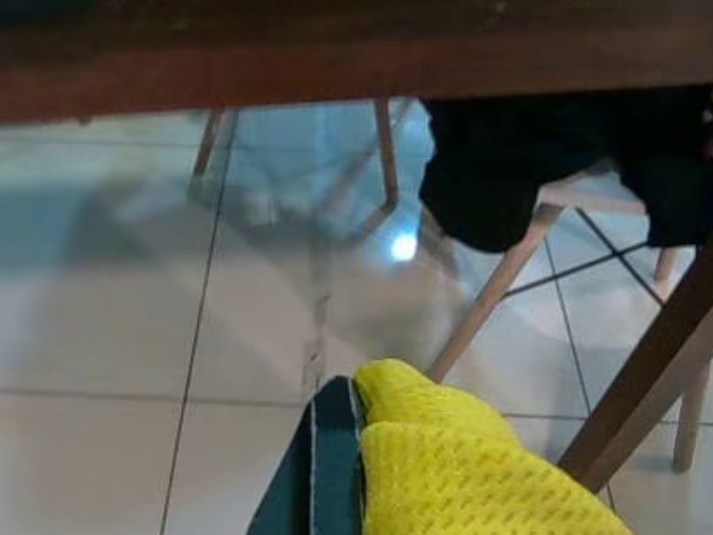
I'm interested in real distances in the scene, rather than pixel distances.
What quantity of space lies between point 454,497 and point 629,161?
680 mm

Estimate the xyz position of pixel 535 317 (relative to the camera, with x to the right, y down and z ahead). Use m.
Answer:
(0.270, 0.077, 1.085)

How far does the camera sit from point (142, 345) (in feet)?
3.233

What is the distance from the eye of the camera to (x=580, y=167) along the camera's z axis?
0.695m

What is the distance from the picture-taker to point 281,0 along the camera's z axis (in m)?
0.284

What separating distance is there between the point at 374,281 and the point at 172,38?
835mm

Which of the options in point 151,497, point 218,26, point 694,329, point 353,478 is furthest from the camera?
point 151,497

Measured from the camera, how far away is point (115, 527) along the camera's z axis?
812mm

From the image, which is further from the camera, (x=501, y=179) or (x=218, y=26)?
(x=501, y=179)

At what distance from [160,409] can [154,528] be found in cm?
16.3

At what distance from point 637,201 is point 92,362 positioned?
71.4 cm

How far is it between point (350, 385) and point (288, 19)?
0.736 ft

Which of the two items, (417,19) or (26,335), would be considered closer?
(417,19)

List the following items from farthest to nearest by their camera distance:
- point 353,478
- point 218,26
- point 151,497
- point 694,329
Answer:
point 151,497
point 694,329
point 218,26
point 353,478

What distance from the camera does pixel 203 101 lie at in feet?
1.023

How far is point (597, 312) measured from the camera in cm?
109.9

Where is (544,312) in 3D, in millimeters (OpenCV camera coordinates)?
(284, 69, 1090)

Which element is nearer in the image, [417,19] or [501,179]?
[417,19]

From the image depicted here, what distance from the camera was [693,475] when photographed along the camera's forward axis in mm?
930

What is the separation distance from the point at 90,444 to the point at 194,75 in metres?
0.710

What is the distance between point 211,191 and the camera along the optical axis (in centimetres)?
120.8

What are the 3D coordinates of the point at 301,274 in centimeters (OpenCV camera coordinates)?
(-8.6, 1.1, 110.1)

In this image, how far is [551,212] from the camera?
2.583 feet
